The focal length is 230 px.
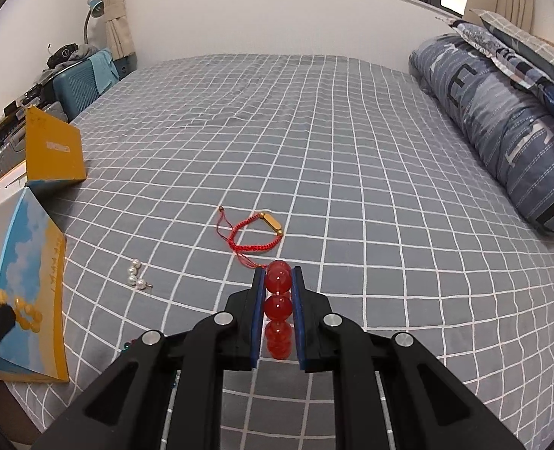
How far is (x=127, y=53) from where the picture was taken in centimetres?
79.6

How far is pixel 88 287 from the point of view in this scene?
0.716ft

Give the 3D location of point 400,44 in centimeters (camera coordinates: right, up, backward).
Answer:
(54.2, 78.7, -68.2)

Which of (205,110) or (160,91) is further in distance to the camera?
(160,91)

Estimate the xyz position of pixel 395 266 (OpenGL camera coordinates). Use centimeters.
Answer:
(14.0, -5.1, -24.8)

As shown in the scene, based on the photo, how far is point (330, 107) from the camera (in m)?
0.581

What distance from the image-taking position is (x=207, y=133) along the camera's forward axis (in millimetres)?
477

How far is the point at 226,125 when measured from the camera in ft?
1.652

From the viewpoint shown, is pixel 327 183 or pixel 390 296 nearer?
pixel 390 296

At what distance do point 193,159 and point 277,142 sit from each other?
0.168 m

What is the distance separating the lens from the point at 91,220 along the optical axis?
293 millimetres

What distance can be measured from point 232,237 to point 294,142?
263 millimetres

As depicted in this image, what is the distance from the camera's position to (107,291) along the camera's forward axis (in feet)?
0.718

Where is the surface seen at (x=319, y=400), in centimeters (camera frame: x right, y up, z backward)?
(3.6, -15.5, -16.1)

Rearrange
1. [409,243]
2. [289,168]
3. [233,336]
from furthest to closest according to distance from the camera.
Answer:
[289,168]
[409,243]
[233,336]

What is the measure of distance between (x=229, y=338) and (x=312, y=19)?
1115mm

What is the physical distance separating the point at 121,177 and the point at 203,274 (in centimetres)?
28.9

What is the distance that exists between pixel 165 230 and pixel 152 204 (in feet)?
0.220

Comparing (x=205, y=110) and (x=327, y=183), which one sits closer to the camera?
(x=327, y=183)

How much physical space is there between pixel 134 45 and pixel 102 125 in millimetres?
739

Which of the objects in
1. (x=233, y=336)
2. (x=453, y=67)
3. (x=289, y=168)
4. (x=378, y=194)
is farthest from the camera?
(x=453, y=67)

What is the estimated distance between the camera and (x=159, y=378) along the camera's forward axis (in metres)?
0.053

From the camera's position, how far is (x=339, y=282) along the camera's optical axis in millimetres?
239
